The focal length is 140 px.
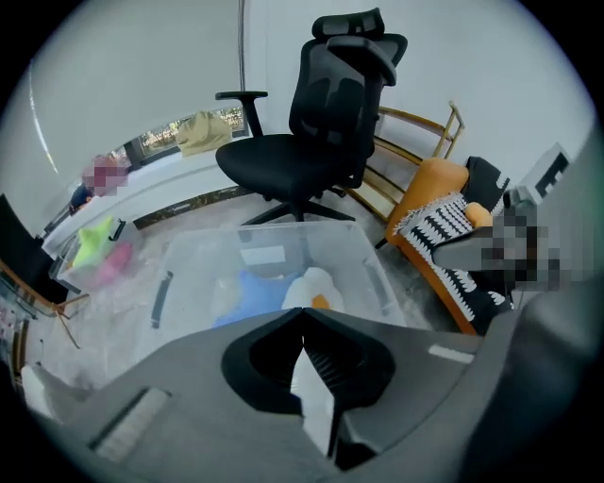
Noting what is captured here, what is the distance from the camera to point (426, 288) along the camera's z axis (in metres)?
0.599

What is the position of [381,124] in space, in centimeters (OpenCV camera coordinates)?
(64.7, -95.6, 87.3)

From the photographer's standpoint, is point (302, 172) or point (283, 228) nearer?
point (302, 172)

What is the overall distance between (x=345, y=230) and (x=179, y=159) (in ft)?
3.271

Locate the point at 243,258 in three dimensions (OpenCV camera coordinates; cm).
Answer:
(-20.7, 5.8, 47.9)

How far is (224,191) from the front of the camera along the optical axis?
2.937ft

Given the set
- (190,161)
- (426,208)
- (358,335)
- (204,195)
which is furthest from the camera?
(204,195)

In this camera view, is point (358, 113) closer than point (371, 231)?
Yes

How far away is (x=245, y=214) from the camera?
0.855 metres

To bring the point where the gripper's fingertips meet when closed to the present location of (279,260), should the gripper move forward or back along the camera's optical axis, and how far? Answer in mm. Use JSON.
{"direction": "forward", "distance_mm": 405}

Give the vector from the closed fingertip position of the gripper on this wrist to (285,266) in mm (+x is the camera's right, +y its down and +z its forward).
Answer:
(-70, 41, 422)

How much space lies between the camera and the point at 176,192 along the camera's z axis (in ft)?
2.428

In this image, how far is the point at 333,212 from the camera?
0.752 metres

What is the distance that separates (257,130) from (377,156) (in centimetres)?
94.0

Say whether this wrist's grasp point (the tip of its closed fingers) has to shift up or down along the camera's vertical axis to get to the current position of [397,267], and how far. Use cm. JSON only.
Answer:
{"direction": "down", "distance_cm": 8.6}

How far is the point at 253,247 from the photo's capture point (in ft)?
1.514

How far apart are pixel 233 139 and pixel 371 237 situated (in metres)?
1.111

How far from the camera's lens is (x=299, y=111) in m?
0.561

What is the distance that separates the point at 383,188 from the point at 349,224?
2.720ft

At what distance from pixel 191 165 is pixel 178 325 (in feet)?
2.829

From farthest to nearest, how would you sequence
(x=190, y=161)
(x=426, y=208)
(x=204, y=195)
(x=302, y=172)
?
1. (x=204, y=195)
2. (x=190, y=161)
3. (x=426, y=208)
4. (x=302, y=172)

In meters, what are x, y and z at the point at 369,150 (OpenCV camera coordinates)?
(0.193, -0.261, 0.345)

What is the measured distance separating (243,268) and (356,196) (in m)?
0.936

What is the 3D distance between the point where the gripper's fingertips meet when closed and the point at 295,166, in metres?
0.334

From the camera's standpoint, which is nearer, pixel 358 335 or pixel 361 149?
pixel 358 335

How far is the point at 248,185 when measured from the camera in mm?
377

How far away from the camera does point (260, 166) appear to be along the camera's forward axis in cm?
34.8
